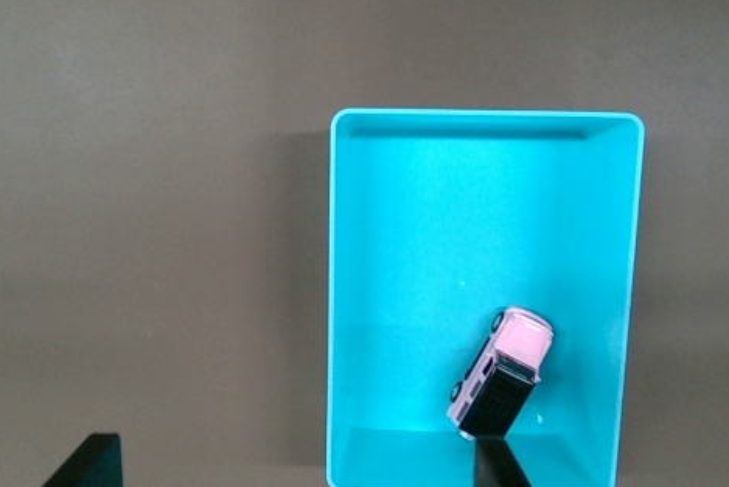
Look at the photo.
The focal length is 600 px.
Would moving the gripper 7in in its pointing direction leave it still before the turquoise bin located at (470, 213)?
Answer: Yep.
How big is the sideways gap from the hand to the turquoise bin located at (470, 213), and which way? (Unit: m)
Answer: Right: 0.134m.
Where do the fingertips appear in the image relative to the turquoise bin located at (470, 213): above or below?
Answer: Below.
